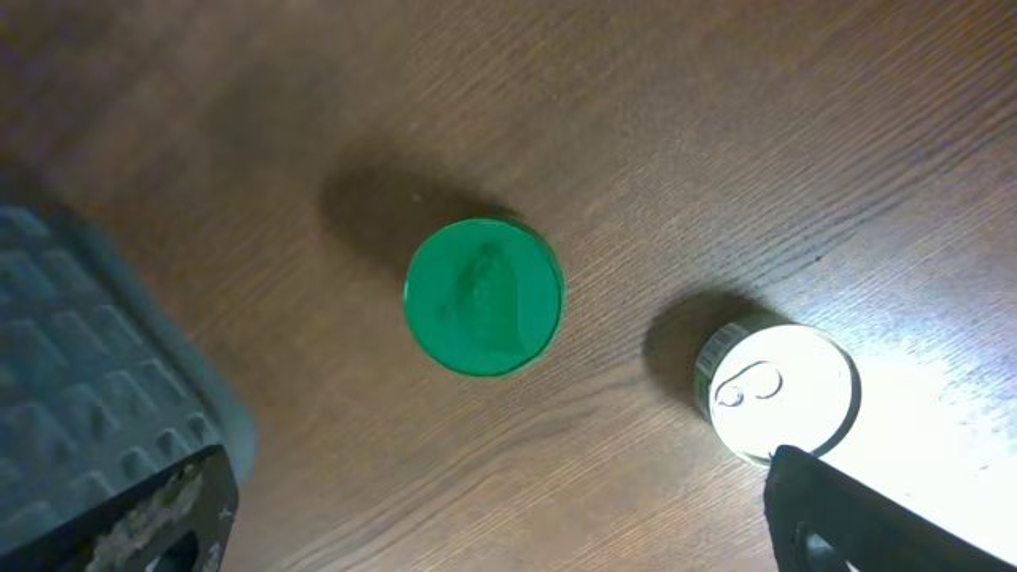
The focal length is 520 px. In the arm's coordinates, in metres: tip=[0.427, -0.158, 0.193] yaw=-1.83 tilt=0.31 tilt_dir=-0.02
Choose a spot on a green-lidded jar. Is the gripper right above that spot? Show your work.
Green-lidded jar: at (482, 297)
Spot straight below the gripper: (526, 333)
Gap right in the image: about -0.018 m
Gap up in the image: about 0.014 m
Image right, in the arm's axes = (cos(yaw), sin(yaw)) = (cos(-1.83), sin(-1.83)) = (-0.256, -0.967)
Image up, in the arm's axes = (-sin(yaw), cos(yaw)) = (0.967, -0.256)
Move = gap right * image right + gap up * image up = -0.018 * (-0.256, -0.967) + 0.014 * (0.967, -0.256) = (0.018, 0.014) m
New position = tip + move = (0.427, -0.158) + (0.018, 0.014) = (0.445, -0.144) m
Length of the move = sqrt(0.018^2 + 0.014^2) = 0.023 m
Lined up (within 0.02 m)? 0.023 >= 0.02, so no
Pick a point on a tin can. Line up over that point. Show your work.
Tin can: at (777, 390)
Spot straight below the gripper: (526, 333)
Gap right in the image: about 0.125 m
Gap up in the image: about -0.038 m
Image right, in the arm's axes = (cos(yaw), sin(yaw)) = (cos(-1.83), sin(-1.83)) = (-0.256, -0.967)
Image up, in the arm's axes = (-sin(yaw), cos(yaw)) = (0.967, -0.256)
Move = gap right * image right + gap up * image up = 0.125 * (-0.256, -0.967) + (-0.038) * (0.967, -0.256) = (-0.069, -0.111) m
New position = tip + move = (0.427, -0.158) + (-0.069, -0.111) = (0.358, -0.269) m
Length of the move = sqrt((-0.069)^2 + (-0.111)^2) = 0.131 m
Lined up before the move (within 0.02 m)? 0.131 >= 0.02, so no
